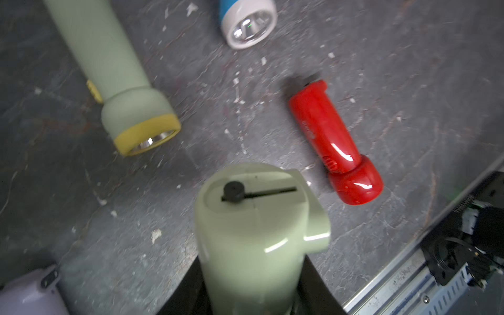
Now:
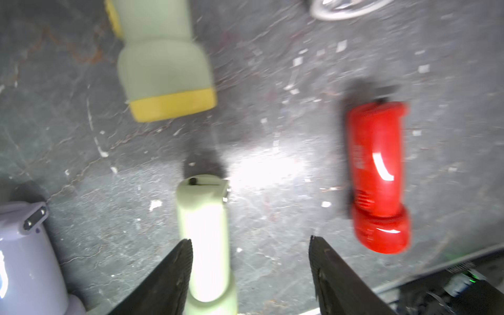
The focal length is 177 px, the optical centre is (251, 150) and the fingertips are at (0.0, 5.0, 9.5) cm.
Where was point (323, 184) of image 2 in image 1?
[297, 166]
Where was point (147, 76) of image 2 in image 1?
[124, 117]
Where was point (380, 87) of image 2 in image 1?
[306, 77]
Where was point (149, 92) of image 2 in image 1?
[127, 128]
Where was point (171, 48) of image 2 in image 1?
[135, 94]
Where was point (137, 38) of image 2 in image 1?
[111, 96]
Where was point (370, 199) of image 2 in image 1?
[332, 159]
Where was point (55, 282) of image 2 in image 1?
out of view
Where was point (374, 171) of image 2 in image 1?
[323, 135]
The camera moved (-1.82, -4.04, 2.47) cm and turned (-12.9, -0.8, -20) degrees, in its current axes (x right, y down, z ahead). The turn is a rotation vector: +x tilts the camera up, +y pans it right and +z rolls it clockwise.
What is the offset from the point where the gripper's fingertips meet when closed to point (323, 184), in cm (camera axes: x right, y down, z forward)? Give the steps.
In image 1: (297, 166)
Lens distortion: small
With the camera's turn undone = (297, 166) rotated by (12.9, 0.8, 20) degrees = (298, 142)
Parallax in y = 142 - 184 = -42 px
Pixels from centre = 142 - 150 = -8 px
Depth = (focal length × move down - pixels from centre × move ahead) / parallax = (177 × (-4.04) - (-8) × 2.47) / (-42) = (-715.08 - (-19.76)) / (-42) = -695.32 / (-42) = 16.6 cm
Right of the camera ≈ 6.7 cm
Down from the camera ≈ 3.0 cm
Offset = (right, down, depth) - fingertips = (6.7, 3.0, 16.6) - (0.0, 5.0, 9.5) = (6.7, -2.0, 7.1) cm
Between the fingers? no
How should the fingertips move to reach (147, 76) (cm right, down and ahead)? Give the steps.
In image 1: (124, 117)
Lens distortion: small
With the camera's turn undone = (124, 117) rotated by (12.9, 0.8, 20) degrees = (143, 28)
Parallax in y = 28 - 76 = -48 px
Pixels from centre = 28 - 150 = -122 px
Depth = (focal length × move down - pixels from centre × move ahead) / parallax = (177 × (-4.04) - (-122) × 2.47) / (-48) = (-715.08 - (-301.34)) / (-48) = -413.74 / (-48) = 8.6 cm
Right of the camera ≈ -5.1 cm
Down from the camera ≈ -3.4 cm
Offset = (right, down, depth) - fingertips = (-5.1, -3.4, 8.6) - (0.0, 5.0, 9.5) = (-5.1, -8.4, -0.9) cm
Between the fingers? no
